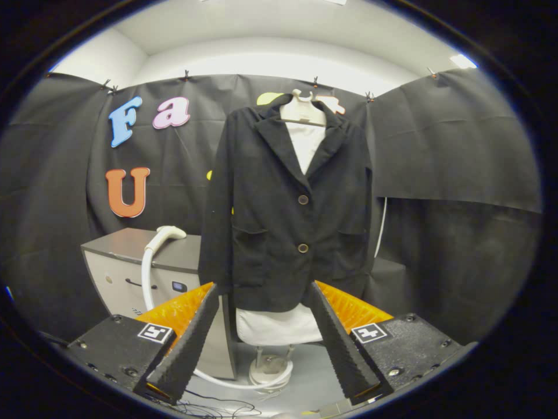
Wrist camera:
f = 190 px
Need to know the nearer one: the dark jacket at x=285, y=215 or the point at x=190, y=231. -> dark jacket at x=285, y=215
